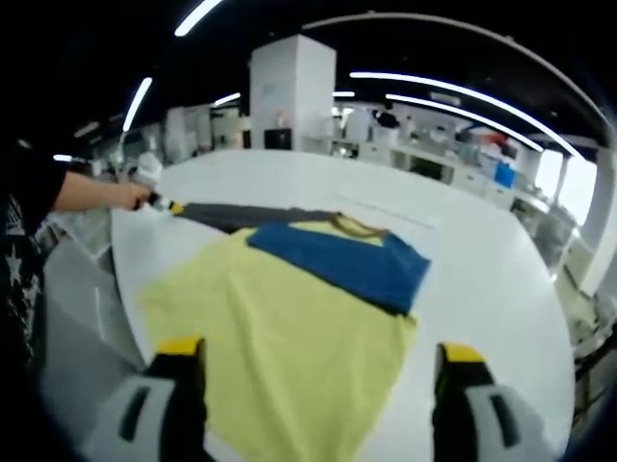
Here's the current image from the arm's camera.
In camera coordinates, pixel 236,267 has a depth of 30.8 centimeters.
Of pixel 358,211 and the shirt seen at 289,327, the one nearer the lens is the shirt seen at 289,327.
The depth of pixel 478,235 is 43.8 centimeters.
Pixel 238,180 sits 72.6 centimeters from the camera.
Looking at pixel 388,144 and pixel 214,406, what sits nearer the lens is pixel 214,406.
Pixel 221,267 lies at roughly 30.7 centimeters from the camera.
